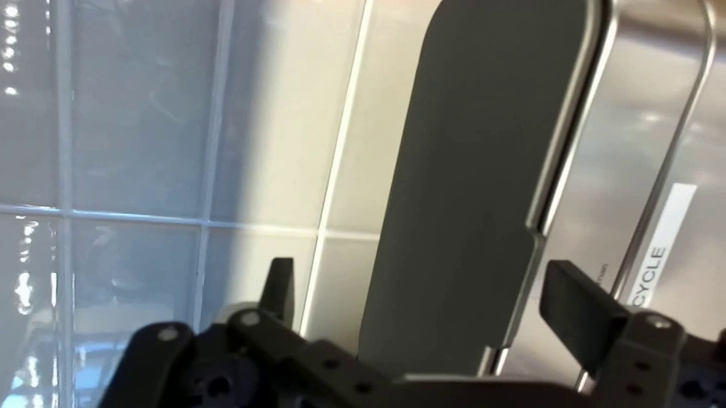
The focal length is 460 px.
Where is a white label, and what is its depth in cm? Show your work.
Location: (683, 191)
Endpoints: (636, 305), (685, 183)
Apparent size = √((685 - 636)² + (305 - 183)²) = 131 px
Physical size ≈ 5.2 cm
Depth = focal length × physical size / apparent size = 460 × 5.2 / 131 = 18.3 cm
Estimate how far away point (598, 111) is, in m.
0.154
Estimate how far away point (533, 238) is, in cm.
16.3
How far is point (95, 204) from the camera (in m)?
0.354
